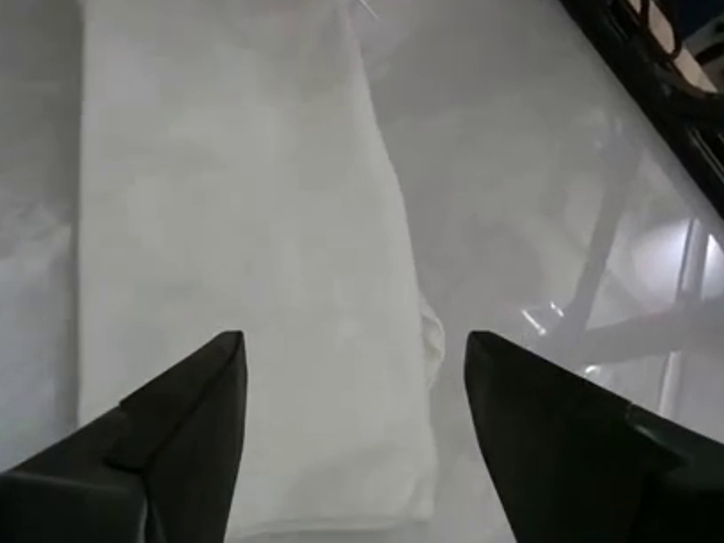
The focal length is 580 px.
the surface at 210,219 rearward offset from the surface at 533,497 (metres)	0.145
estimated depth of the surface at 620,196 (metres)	0.452
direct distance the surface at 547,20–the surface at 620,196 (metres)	0.157
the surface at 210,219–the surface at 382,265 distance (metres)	0.086
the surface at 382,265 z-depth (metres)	0.274
